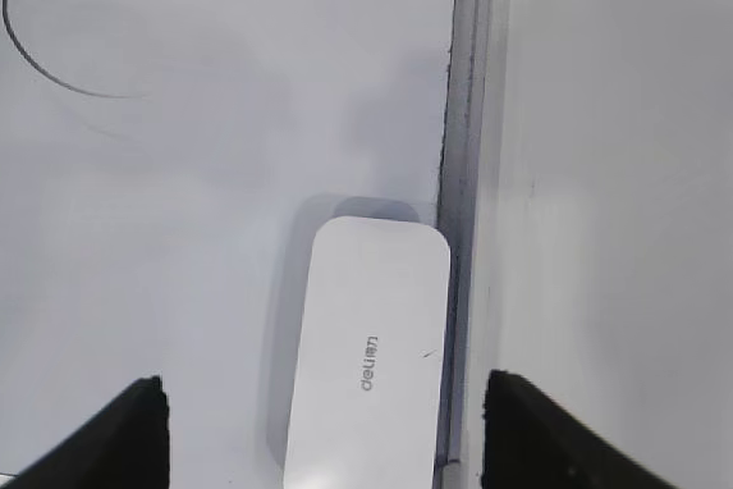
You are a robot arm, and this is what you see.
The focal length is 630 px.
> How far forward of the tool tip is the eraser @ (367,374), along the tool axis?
Approx. 12.2 cm.
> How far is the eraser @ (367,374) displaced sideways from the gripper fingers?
Right: 2.1 cm.
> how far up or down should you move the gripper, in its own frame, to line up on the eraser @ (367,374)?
Down: 6.9 cm.
